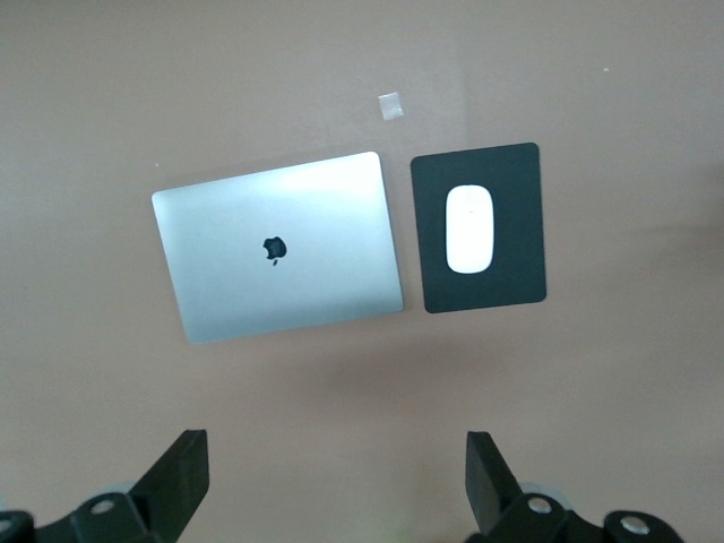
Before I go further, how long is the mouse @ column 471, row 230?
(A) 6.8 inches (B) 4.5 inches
B
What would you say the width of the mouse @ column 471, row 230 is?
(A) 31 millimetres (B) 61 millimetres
B
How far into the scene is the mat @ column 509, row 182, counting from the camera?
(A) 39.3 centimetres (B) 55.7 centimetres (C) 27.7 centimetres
B
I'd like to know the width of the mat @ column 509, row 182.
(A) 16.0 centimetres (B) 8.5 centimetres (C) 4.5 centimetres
A
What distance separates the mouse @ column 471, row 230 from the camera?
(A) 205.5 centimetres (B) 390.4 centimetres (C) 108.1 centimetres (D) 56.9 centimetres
D
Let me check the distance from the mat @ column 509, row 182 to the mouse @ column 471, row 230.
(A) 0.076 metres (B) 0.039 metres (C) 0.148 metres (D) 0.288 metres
A
